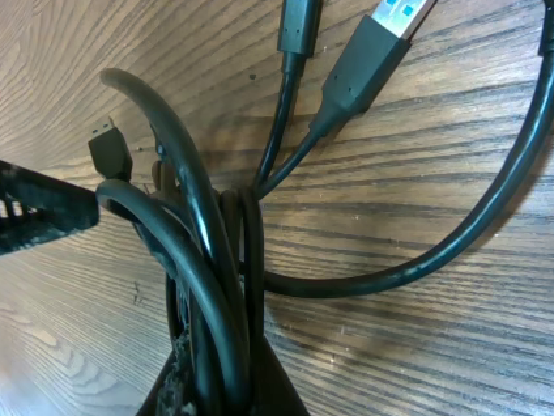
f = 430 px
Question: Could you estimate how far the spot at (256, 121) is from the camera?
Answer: 0.167 m.

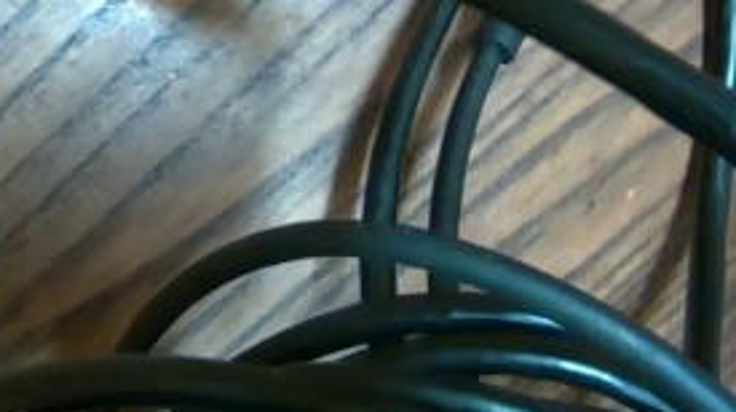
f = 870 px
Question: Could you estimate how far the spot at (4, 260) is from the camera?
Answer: 0.120 m.

